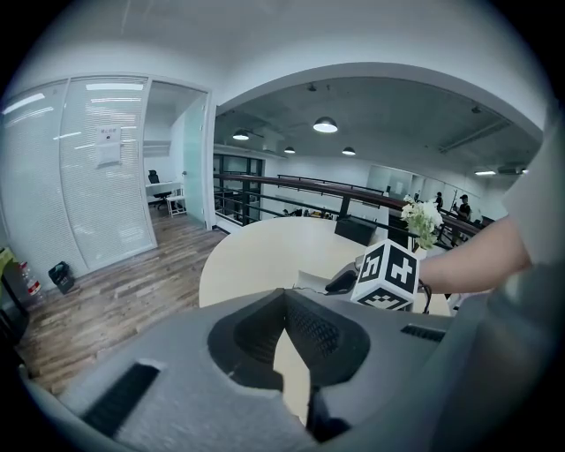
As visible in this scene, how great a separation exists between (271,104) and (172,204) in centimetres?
397.3

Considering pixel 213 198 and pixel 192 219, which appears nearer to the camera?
pixel 213 198

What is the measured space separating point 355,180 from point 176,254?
22.024 feet

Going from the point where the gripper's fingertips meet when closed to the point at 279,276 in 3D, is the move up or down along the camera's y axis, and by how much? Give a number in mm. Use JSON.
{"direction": "down", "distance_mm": 114}

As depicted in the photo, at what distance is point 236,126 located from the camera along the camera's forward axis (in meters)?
4.147

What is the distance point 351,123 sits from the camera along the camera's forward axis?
12.284 feet

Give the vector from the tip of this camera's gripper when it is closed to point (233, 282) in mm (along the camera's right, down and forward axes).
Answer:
(-155, 118, 252)

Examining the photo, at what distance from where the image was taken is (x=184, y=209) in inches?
115.55

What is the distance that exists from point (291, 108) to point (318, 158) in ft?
9.988

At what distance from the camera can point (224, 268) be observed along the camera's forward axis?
1.333 feet

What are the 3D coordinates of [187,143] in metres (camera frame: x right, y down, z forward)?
(-1.749, -1.475, 1.915)

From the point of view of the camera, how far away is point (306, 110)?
135.49 inches

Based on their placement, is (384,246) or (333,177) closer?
(384,246)

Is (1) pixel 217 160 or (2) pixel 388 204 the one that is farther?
(1) pixel 217 160

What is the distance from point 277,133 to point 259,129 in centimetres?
72.2

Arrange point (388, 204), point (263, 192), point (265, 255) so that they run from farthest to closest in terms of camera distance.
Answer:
point (263, 192) → point (388, 204) → point (265, 255)

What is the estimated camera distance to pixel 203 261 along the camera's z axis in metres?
1.433

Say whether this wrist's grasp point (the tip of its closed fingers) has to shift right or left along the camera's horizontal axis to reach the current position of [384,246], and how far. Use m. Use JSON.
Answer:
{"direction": "right", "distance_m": 0.130}

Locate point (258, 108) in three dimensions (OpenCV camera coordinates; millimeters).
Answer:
(-789, -3643, 3384)

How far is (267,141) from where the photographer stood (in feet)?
14.349

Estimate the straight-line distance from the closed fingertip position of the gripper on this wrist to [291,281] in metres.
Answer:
0.310

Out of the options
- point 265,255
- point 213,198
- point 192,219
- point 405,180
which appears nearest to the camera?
point 265,255

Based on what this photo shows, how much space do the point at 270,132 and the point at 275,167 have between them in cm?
294.5

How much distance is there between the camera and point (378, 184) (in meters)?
5.393

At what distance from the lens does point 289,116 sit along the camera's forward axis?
3957 mm

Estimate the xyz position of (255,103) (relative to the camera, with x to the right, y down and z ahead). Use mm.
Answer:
(-817, -3542, 3102)

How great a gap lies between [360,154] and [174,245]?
6.789m
